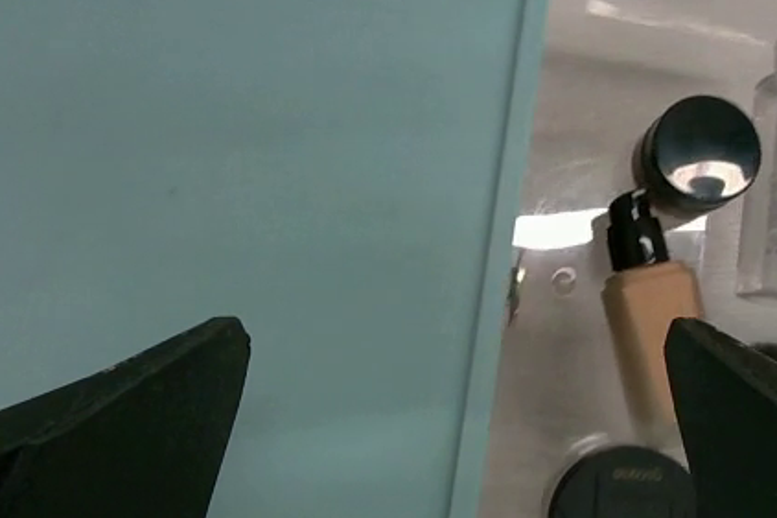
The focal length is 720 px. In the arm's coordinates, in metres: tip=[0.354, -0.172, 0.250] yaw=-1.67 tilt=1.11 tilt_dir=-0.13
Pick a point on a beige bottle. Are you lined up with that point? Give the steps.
Beige bottle: pixel (650, 290)
Going straight down, the gripper lands at: (465, 362)
Offset right in the image ≈ 0.072 m
Offset up in the image ≈ 0.030 m
Image right, in the arm's axes = (cos(yaw), sin(yaw)) = (cos(-1.67), sin(-1.67)) = (-0.099, -0.995)
Image up, in the arm's axes = (-sin(yaw), cos(yaw)) = (0.995, -0.099)
Move = offset right * image right + offset up * image up = 0.072 * (-0.099, -0.995) + 0.030 * (0.995, -0.099) = (0.023, -0.075) m
Goal = tip + move = (0.354, -0.172) + (0.023, -0.075) = (0.377, -0.247) m
Distance to move = sqrt(0.023^2 + (-0.075)^2) = 0.078 m
Lined up (within 0.02 m)? 0.078 >= 0.02, so no
